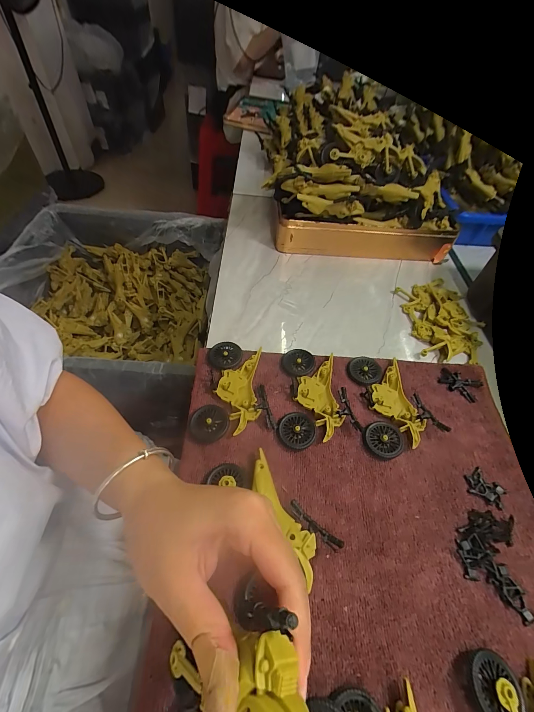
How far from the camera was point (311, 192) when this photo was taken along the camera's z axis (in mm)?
411

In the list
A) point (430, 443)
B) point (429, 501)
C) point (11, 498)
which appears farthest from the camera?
point (430, 443)

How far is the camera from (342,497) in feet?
0.875

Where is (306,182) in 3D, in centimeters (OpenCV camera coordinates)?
(5.3, -23.4, 39.9)

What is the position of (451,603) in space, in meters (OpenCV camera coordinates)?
(0.141, 0.188, 0.226)

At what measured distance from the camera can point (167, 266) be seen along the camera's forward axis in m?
0.739

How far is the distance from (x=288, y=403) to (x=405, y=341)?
188mm

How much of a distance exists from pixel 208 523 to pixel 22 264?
0.673m

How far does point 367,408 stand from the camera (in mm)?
320

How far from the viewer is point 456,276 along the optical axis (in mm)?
487

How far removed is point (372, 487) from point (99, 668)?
0.271 meters

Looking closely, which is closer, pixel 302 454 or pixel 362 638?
pixel 362 638

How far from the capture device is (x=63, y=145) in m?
1.844

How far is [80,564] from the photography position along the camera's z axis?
25.9 centimetres

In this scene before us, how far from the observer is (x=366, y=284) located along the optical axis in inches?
17.60

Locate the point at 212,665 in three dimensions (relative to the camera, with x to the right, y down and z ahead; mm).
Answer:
(-22, 123, 118)

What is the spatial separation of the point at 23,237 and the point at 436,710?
839mm

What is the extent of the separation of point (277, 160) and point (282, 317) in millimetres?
273

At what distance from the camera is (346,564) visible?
0.237 m

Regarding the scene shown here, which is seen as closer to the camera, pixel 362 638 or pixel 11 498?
pixel 11 498

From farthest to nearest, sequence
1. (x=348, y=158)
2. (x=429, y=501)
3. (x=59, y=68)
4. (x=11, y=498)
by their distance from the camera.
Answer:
(x=59, y=68) → (x=348, y=158) → (x=429, y=501) → (x=11, y=498)

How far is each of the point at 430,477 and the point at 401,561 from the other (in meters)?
0.080

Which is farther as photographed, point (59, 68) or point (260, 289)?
point (59, 68)
